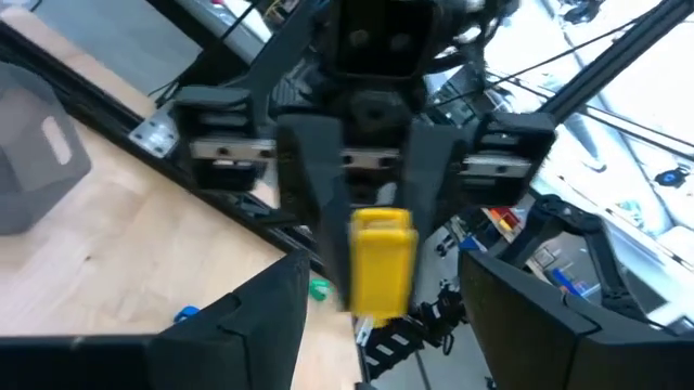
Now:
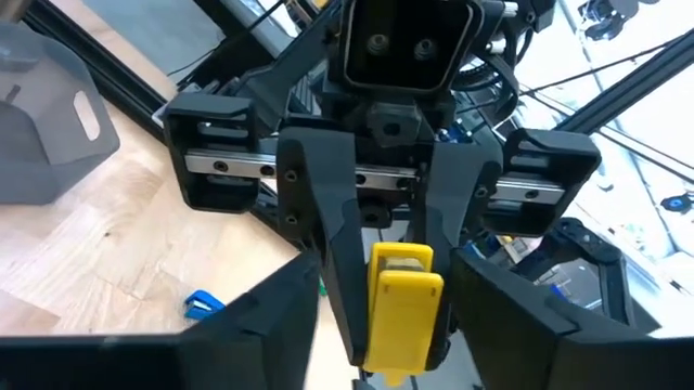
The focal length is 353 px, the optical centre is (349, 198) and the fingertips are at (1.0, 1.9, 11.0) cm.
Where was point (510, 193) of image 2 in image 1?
[482, 169]
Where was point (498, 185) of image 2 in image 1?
[470, 162]
